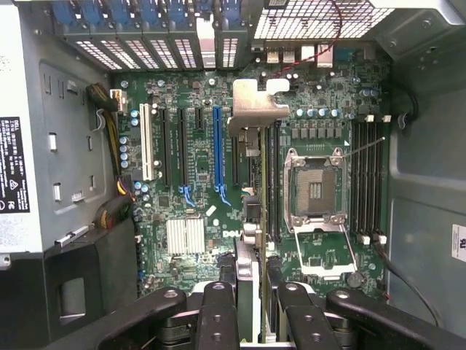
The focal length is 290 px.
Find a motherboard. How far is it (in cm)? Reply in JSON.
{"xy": [198, 174], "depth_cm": 33.9}
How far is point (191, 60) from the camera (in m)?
0.292
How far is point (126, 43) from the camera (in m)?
0.239
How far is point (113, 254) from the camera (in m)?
0.261
